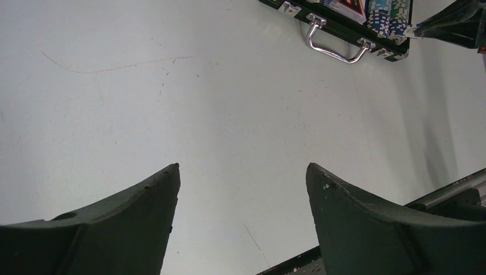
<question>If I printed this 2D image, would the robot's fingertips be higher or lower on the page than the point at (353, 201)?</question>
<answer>higher</answer>
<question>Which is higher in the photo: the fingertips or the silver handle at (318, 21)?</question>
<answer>the silver handle at (318, 21)</answer>
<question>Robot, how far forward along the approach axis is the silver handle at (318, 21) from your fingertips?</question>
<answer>around 0.293 m</answer>
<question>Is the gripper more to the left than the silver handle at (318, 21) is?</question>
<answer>yes</answer>
